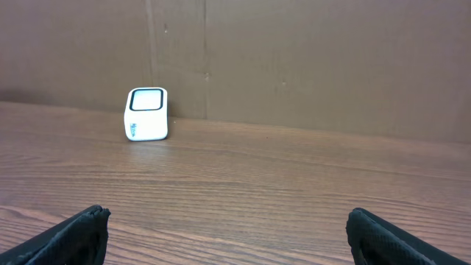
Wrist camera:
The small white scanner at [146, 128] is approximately 8.8 centimetres in width.
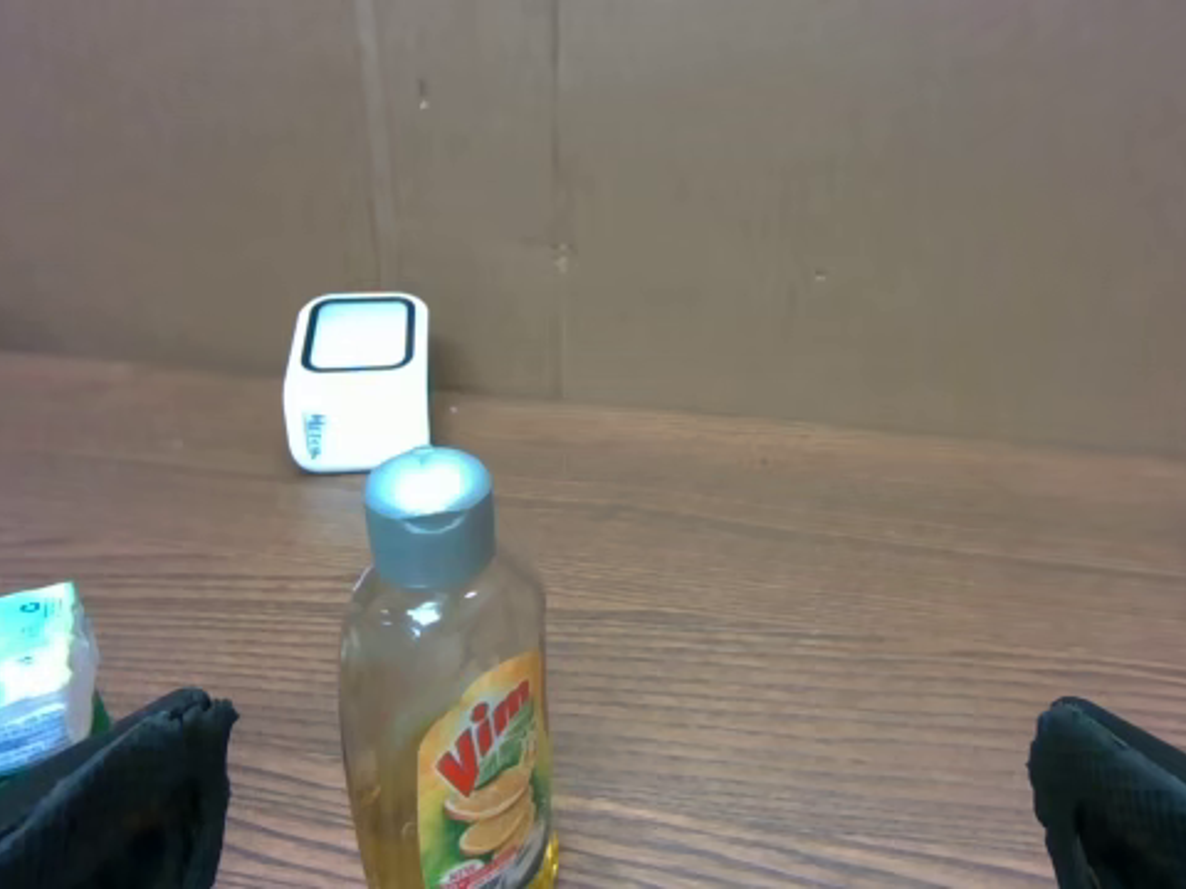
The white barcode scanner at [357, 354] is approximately 8.8 centimetres in width.
